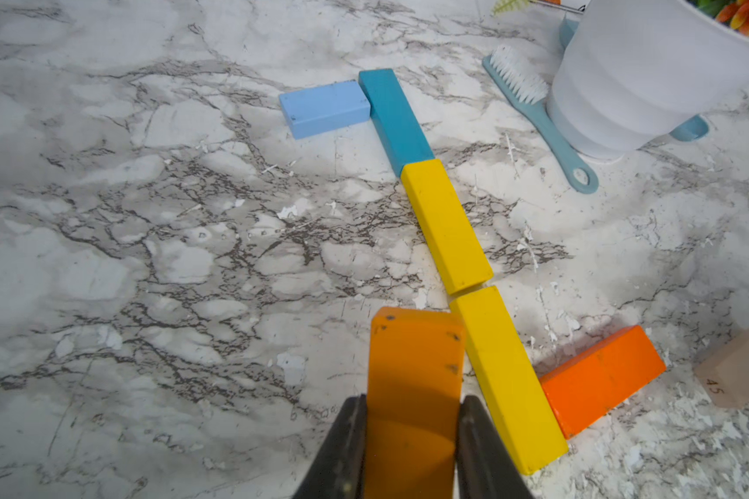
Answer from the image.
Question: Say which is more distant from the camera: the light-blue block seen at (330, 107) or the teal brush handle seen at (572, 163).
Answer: The teal brush handle.

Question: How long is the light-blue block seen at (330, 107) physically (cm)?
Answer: 6.1 centimeters.

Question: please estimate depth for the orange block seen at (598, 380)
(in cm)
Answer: 17.7 centimeters.

